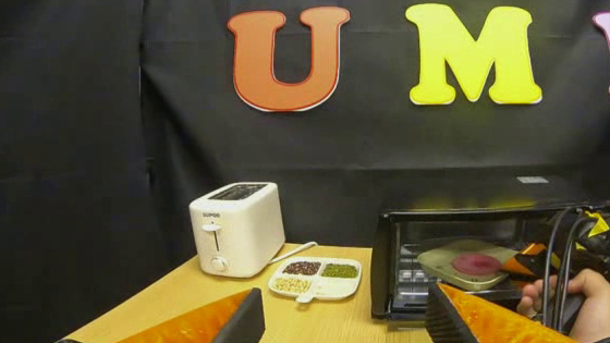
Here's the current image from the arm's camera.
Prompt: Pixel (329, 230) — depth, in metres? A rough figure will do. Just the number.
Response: 0.79

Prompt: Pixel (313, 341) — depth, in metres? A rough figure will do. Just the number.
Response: 0.39

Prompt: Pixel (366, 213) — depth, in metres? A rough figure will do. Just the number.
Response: 0.76

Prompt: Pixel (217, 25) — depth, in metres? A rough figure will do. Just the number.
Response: 0.78

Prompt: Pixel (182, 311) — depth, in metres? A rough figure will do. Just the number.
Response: 0.45

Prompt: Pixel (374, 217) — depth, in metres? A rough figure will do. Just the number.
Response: 0.76

